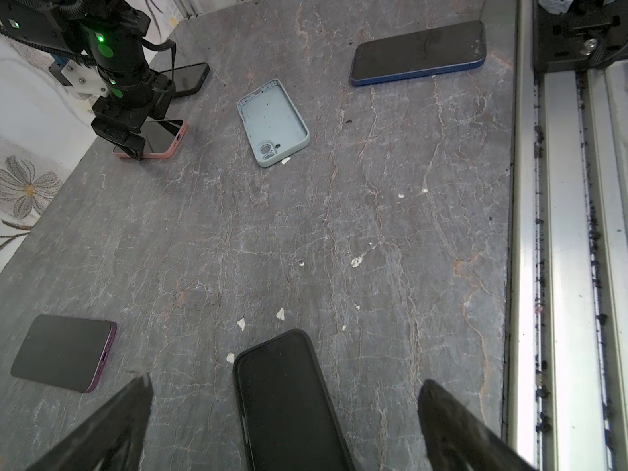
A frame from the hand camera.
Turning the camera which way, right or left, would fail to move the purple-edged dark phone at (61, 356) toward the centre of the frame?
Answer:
Right
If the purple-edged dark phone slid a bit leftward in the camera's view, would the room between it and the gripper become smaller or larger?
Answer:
Larger
